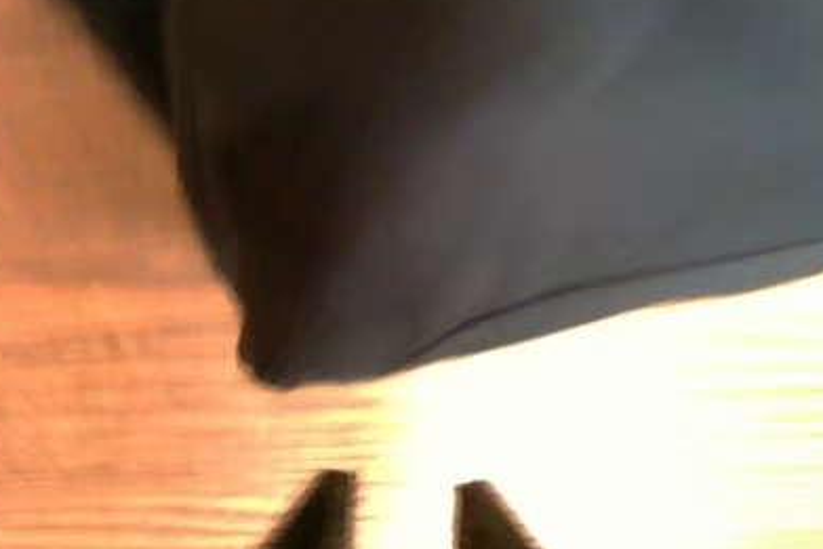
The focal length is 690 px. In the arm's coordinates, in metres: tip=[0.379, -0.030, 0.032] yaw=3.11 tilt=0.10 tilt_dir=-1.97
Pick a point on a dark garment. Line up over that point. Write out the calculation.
Dark garment: pixel (558, 104)
Where the gripper would land: (396, 372)
Error right in the picture ≈ 0.026 m
Error up in the picture ≈ 0.051 m
Picture right, in the arm's axes = (cos(yaw), sin(yaw)) = (cos(3.11), sin(3.11)) = (-1.000, 0.032)
Picture up, in the arm's axes = (-sin(yaw), cos(yaw)) = (-0.032, -1.000)
Move = error right × picture right + error up × picture up = 0.026 × (-1.000, 0.032) + 0.051 × (-0.032, -1.000) = (-0.028, -0.050) m
New position = tip + move = (0.379, -0.030) + (-0.028, -0.050) = (0.351, -0.080) m
Length of the move = √((-0.028)² + (-0.050)²) = 0.057 m
Lined up before the move (within 0.02 m)? 0.057 ≥ 0.02, so no
